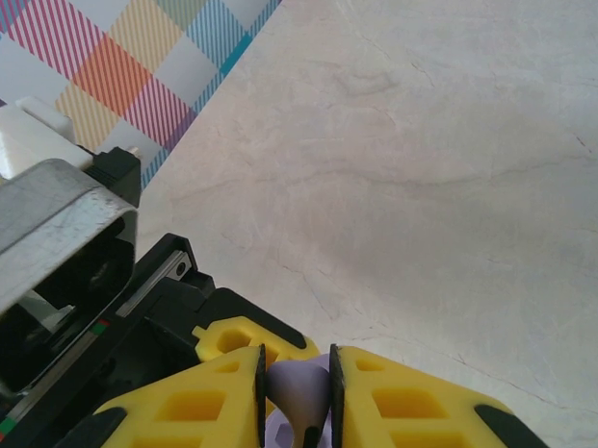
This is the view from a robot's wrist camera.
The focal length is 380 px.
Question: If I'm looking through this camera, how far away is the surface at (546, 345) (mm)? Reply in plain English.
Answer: From the lens, the surface at (546, 345) is about 253mm away.

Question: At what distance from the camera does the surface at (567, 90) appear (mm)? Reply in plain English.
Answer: The surface at (567, 90) is at a depth of 318mm.

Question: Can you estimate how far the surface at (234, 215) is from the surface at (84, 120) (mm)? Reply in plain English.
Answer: The distance separating the surface at (84, 120) and the surface at (234, 215) is roughly 312mm.

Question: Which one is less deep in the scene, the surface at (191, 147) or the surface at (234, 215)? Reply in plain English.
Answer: Between the surface at (191, 147) and the surface at (234, 215), the one that comes first in depth is the surface at (234, 215).

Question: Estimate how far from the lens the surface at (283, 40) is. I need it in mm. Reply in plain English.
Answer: The surface at (283, 40) is at a depth of 587mm.

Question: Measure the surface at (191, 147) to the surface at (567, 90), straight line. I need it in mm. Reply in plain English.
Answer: The direct distance between the surface at (191, 147) and the surface at (567, 90) works out to 486mm.

